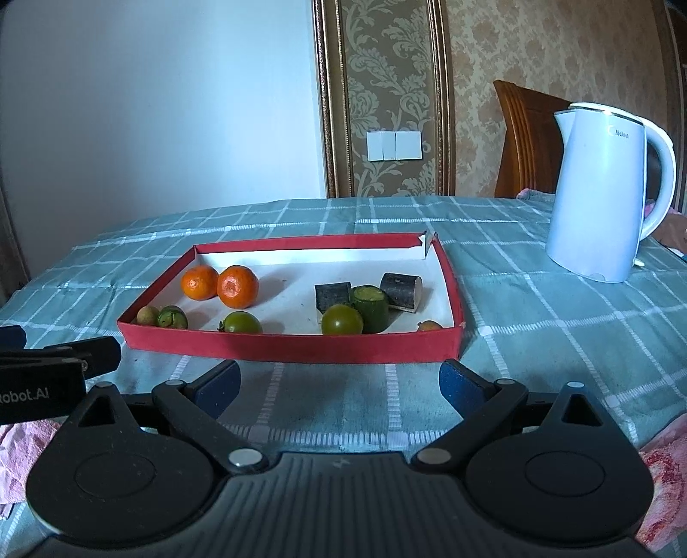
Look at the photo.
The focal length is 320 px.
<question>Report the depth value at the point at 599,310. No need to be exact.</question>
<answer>The point at 599,310 sits 27 cm from the camera.</answer>
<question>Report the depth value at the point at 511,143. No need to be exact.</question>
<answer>The point at 511,143 sits 90 cm from the camera.</answer>
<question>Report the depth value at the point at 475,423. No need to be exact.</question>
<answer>The point at 475,423 sits 7 cm from the camera.</answer>
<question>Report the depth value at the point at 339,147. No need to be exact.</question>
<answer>The point at 339,147 sits 85 cm from the camera.</answer>
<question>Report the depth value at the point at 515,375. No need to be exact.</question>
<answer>The point at 515,375 sits 22 cm from the camera.</answer>
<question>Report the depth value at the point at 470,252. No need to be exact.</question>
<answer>The point at 470,252 sits 41 cm from the camera.</answer>
